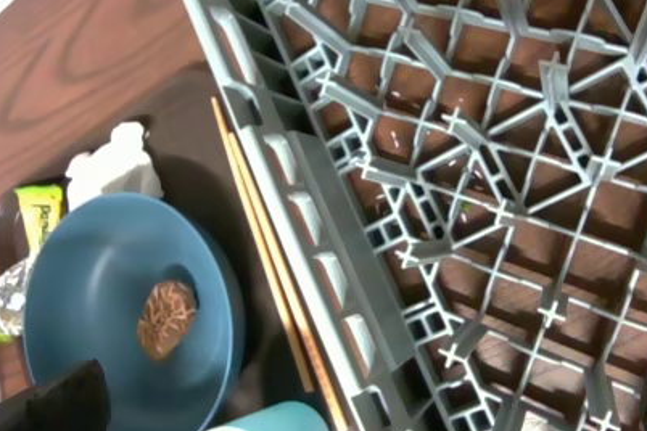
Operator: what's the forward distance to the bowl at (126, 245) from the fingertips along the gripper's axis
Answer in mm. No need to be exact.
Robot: 311 millimeters
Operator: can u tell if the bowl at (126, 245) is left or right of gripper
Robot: Left
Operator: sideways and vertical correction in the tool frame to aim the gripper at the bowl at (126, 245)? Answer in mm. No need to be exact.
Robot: Left 212 millimeters, down 138 millimeters
